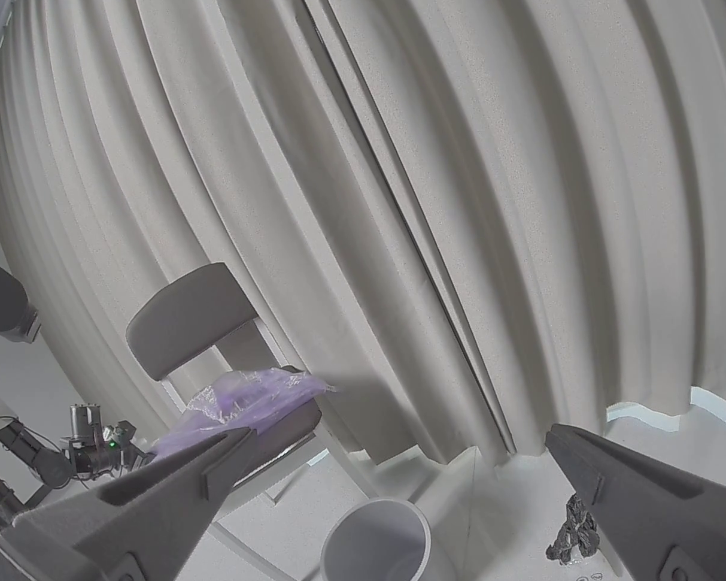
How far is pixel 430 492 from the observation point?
78.6 cm

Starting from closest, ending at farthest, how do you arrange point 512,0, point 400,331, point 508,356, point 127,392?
1. point 512,0
2. point 508,356
3. point 400,331
4. point 127,392

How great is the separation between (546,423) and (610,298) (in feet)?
1.186

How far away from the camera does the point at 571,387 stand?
59.1 cm

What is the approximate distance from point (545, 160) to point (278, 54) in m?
0.542

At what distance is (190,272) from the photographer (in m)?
0.826

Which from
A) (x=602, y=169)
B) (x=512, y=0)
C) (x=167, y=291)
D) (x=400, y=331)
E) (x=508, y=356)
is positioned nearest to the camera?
(x=512, y=0)

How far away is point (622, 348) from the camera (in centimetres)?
58.5

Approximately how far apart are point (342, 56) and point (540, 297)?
57.7 centimetres

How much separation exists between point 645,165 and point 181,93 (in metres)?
0.964

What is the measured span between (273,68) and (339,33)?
0.167 meters

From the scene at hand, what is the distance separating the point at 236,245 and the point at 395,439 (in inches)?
29.16

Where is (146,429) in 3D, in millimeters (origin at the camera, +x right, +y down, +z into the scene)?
(-1348, 849, 1626)

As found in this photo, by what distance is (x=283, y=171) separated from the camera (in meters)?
0.600

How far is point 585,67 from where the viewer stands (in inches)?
14.38

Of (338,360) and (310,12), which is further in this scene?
(338,360)

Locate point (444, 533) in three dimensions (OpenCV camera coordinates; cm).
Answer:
(18.9, 61.8, 64.6)

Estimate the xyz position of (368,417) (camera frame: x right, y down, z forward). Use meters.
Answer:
(0.011, 0.381, 0.895)

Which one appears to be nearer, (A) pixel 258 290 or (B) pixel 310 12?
(B) pixel 310 12

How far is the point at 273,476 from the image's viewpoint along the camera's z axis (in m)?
0.592

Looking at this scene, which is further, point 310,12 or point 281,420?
point 281,420

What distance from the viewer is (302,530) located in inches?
32.56

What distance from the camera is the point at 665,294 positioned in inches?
17.33
